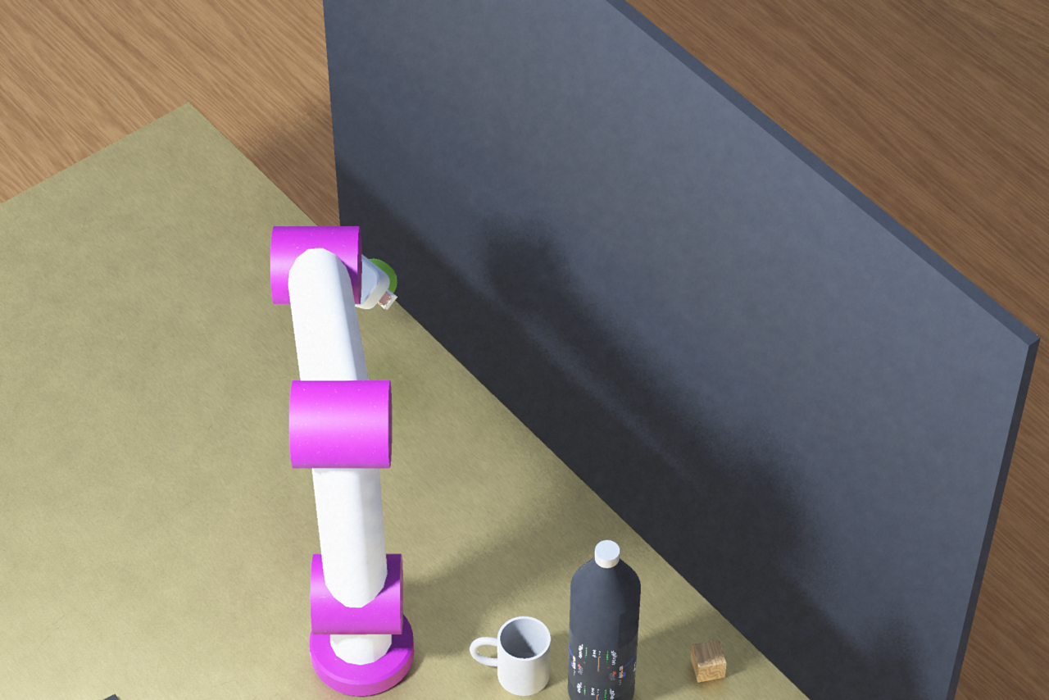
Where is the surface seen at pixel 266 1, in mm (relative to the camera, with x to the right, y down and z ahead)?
(-555, -751, 5624)

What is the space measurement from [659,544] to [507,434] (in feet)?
1.981

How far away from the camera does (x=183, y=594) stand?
3.523 m

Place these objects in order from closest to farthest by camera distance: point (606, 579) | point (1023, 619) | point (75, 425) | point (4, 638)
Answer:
point (606, 579) < point (4, 638) < point (75, 425) < point (1023, 619)

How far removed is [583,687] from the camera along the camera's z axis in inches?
132.29

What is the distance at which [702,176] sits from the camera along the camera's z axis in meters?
3.521

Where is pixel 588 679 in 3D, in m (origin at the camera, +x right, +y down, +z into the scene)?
(0.082, 0.421, 3.339)

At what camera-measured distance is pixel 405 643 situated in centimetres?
343.1

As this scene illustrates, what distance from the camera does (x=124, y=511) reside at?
361.1cm

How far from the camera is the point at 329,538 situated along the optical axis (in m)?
3.191

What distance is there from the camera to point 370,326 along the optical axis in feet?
12.555

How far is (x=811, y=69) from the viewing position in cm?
549.4

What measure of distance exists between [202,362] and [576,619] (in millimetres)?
810

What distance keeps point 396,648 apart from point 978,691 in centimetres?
145.6

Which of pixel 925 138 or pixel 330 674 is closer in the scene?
pixel 330 674

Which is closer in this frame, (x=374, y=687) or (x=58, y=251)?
(x=374, y=687)

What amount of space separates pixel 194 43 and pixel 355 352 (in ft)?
8.280
